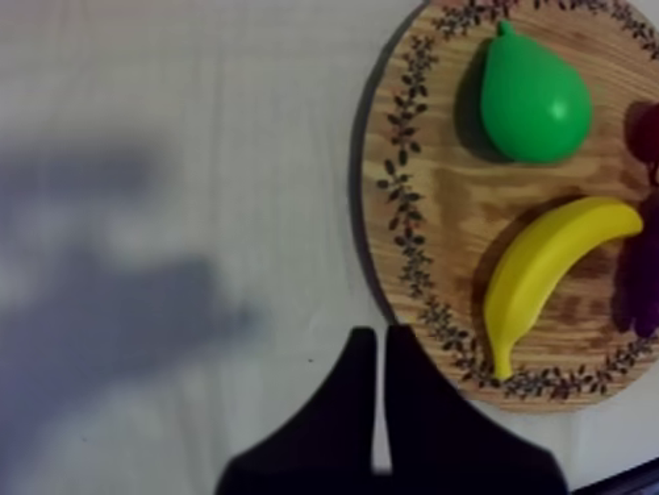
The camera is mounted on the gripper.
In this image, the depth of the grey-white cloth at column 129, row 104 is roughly 0.280 m.
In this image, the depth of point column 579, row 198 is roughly 0.339 m.
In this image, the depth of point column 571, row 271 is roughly 0.337 m.
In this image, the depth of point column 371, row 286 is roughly 0.309 m.
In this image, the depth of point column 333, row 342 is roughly 0.303 m.
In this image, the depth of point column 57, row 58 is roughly 0.268 m.
